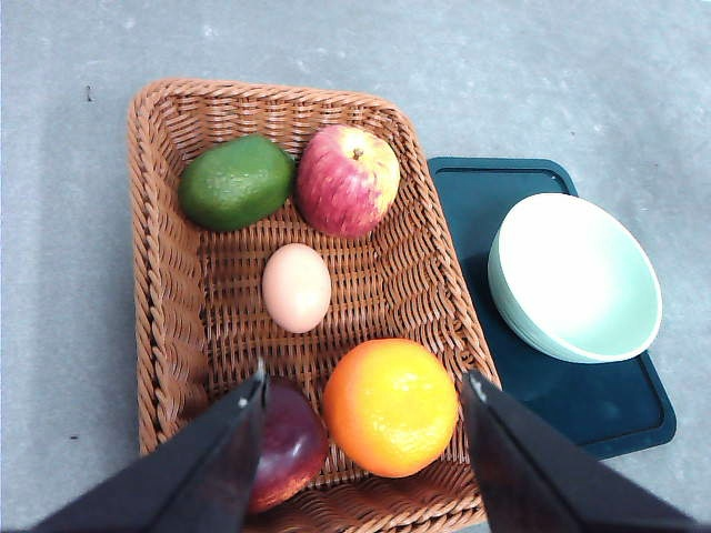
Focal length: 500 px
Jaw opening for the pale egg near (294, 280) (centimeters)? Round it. 4 cm.
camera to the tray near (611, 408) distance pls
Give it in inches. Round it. 16 in.
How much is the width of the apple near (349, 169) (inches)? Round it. 3 in.
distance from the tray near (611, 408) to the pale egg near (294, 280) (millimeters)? 275 mm.
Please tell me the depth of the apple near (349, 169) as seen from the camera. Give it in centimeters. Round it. 33 cm.
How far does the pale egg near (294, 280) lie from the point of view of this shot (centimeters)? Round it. 31 cm.
